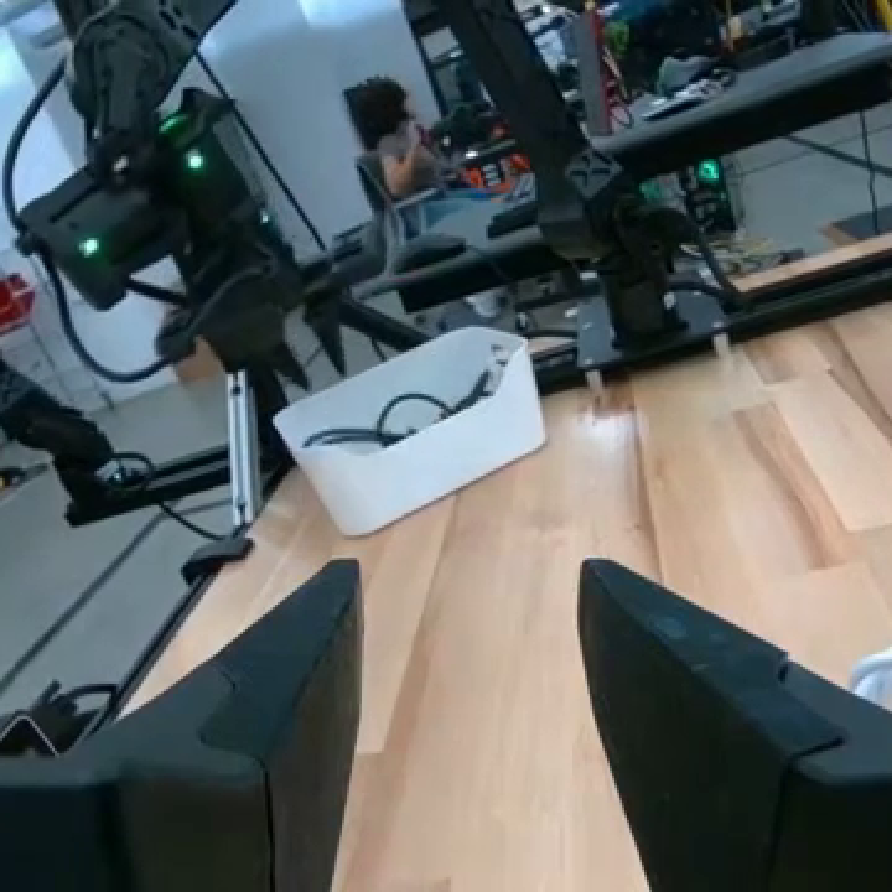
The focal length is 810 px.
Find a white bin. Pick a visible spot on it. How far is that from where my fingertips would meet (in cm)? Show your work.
Where the fingertips would meet: pixel (481, 587), depth ≈ 10.9 cm
White bin: pixel (375, 484), depth ≈ 57.9 cm
Forward = object depth - fingertip depth = 57.9 - 10.9 = 47.0 cm
Right of the fingertips ≈ -3.1 cm
Down from the fingertips ≈ 0.6 cm
Distance = √(forward² + right² + down²) = √(47.0² + (-3.1)² + 0.6²) = 47.1 cm
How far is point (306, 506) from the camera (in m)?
0.697
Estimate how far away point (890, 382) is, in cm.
51.5
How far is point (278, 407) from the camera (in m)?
0.782
